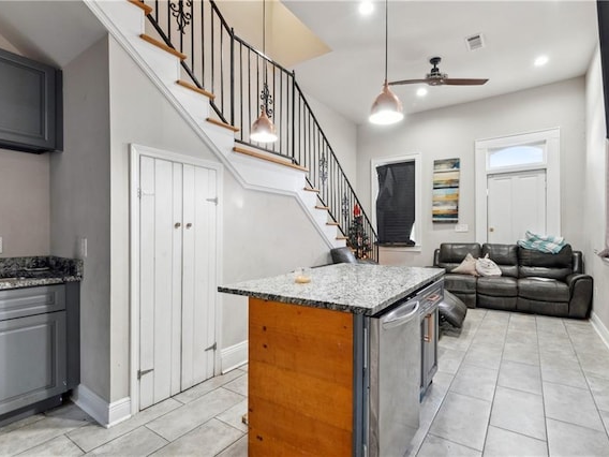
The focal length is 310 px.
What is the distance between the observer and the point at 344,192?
21.3 feet

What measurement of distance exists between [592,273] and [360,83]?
173 inches

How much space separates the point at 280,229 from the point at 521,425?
256 centimetres

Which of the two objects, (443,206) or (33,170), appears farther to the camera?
(443,206)

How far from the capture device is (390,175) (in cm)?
667

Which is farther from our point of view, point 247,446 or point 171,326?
point 171,326

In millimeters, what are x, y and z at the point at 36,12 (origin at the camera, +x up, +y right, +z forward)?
(1380, -1703, 2095)

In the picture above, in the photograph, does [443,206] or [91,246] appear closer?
[91,246]

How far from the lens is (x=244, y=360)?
3.02 m

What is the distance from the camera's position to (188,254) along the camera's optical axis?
252 cm

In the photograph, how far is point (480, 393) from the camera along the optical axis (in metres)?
2.35

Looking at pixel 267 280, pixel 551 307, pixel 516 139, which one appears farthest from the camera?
pixel 516 139

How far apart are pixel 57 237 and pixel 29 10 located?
61.6 inches

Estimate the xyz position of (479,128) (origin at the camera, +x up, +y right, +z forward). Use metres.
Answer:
(1.85, 3.24, 5.65)

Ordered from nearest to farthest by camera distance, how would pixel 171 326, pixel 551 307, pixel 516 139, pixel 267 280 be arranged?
pixel 267 280 → pixel 171 326 → pixel 551 307 → pixel 516 139

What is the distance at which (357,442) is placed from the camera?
53.8 inches

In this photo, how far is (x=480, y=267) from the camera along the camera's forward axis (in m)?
5.02

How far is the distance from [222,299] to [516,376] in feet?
8.58

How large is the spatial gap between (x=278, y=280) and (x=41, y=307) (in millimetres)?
1639

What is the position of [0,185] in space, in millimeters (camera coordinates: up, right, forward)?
(325, -2266, 2468)

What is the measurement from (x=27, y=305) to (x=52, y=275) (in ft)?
1.05

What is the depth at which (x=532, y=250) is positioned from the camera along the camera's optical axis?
194 inches

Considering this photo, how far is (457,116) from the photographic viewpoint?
588 centimetres
